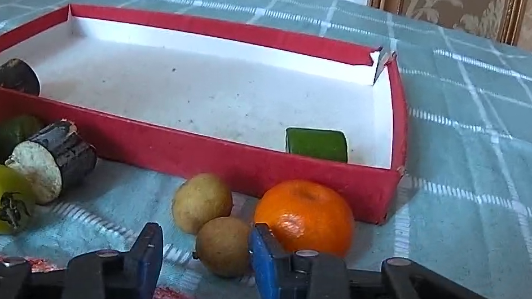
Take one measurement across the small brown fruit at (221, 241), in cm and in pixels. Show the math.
Physical size ≈ 2.5 cm
Endpoints: (221, 276), (222, 217)
Apparent size = √((222 − 221)² + (276 − 217)²) = 59 px
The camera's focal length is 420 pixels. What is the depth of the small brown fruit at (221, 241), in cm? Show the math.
Depth = focal length × physical size ÷ apparent size = 420 × 2.5 ÷ 59 = 17.8 cm
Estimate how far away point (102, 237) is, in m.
0.190
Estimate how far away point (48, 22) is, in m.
0.383
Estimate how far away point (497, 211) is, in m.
0.215
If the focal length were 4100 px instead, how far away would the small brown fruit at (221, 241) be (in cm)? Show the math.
Depth = focal length × physical size ÷ apparent size = 4100 × 2.5 ÷ 59 = 173.7 cm
